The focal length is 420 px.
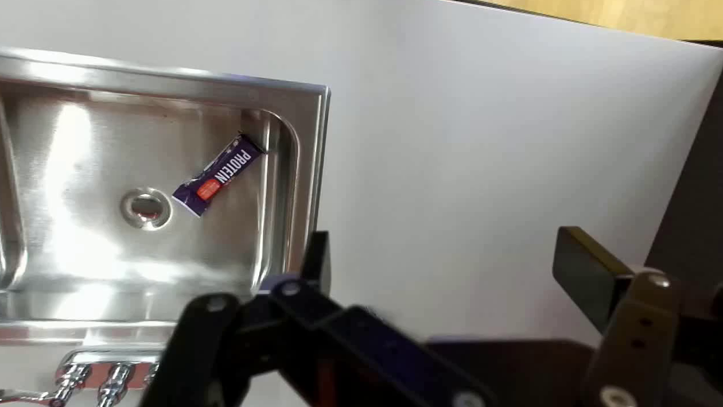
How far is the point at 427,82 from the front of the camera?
499 mm

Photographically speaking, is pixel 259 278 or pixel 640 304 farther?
pixel 259 278

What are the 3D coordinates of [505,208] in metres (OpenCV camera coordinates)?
(0.200, 0.007, 0.581)

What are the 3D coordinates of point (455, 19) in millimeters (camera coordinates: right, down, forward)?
(109, -212, 479)

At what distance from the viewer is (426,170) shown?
0.541m

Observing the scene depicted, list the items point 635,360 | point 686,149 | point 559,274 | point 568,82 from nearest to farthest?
point 635,360 → point 559,274 → point 568,82 → point 686,149

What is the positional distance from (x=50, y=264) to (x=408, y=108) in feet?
1.852

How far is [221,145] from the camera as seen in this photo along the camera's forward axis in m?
0.593

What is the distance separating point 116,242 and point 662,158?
796 mm

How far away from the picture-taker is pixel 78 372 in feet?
1.790

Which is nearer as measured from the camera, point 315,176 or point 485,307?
point 315,176

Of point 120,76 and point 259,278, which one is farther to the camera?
point 259,278

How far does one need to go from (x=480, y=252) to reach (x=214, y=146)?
407 millimetres

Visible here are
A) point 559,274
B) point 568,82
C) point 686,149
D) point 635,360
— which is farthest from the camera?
point 686,149

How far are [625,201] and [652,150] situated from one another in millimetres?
78

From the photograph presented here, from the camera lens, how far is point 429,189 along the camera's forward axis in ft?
1.810

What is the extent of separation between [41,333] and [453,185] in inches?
22.50

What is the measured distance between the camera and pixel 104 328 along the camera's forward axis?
0.568m

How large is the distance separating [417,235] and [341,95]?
8.50 inches

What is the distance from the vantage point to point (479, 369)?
87mm

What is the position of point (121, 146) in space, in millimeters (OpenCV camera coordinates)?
(-327, -79, 573)

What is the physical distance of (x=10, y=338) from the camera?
543mm

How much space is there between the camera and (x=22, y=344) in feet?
1.799
